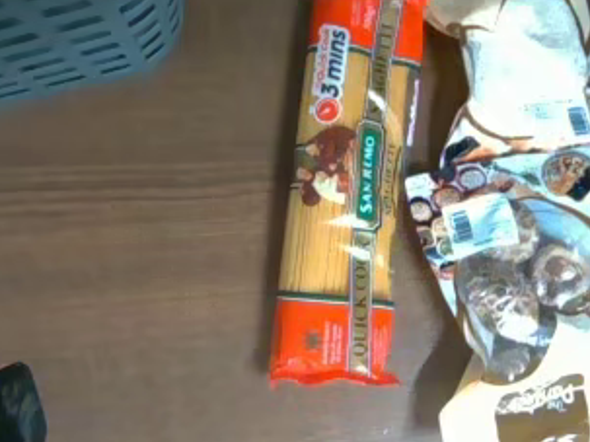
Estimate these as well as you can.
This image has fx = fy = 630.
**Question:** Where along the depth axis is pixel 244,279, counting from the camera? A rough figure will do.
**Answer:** 0.47m from the camera.

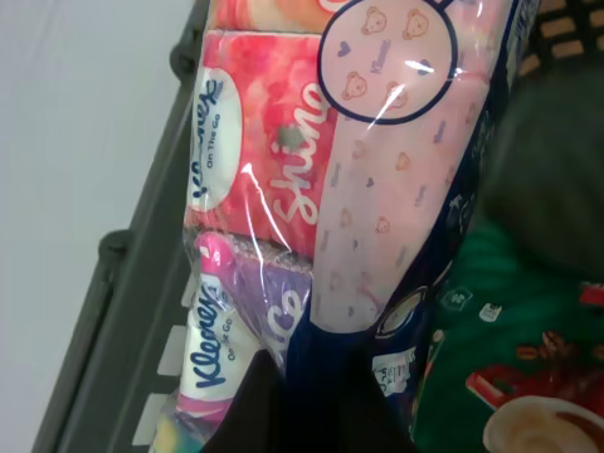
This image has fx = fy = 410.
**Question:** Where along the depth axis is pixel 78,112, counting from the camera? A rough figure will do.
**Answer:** 0.26m from the camera.

